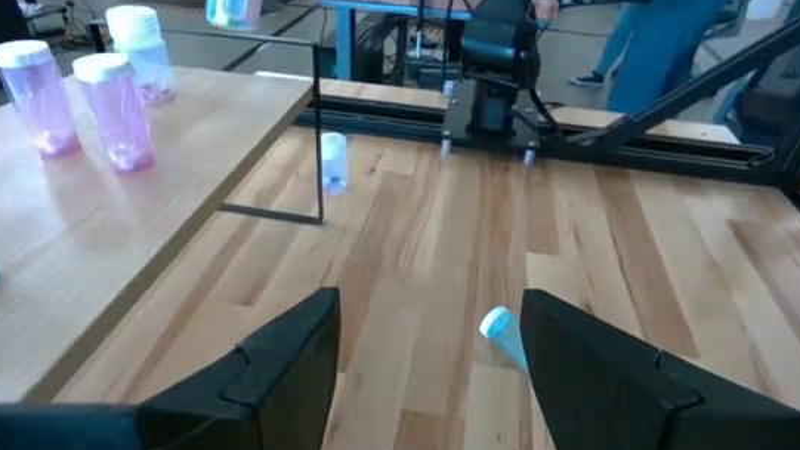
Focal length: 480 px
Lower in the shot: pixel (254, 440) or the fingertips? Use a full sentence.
In the shot, pixel (254, 440) appears lower than the fingertips.
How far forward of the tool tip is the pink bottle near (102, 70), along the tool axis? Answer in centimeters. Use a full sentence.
Measured along the approach axis, the fingertips are short of the pink bottle near (102, 70) by 15.7 cm.
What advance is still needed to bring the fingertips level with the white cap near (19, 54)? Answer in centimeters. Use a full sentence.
The white cap near (19, 54) lies ahead of the gripper tips, along the gripper axis, by 17.3 cm.
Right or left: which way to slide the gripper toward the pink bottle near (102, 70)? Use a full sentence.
With respect to the fingers, the pink bottle near (102, 70) is located on the left.
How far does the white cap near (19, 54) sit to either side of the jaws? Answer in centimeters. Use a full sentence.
The side-to-side move that centers the gripper on the white cap near (19, 54) is 21.3 cm left.
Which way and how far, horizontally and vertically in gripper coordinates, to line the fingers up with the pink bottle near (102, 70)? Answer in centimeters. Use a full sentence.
The sideways and vertical offset from the gripper's axis to the pink bottle near (102, 70) is 16.0 cm left and 4.9 cm up.
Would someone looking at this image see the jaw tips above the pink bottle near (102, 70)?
No.
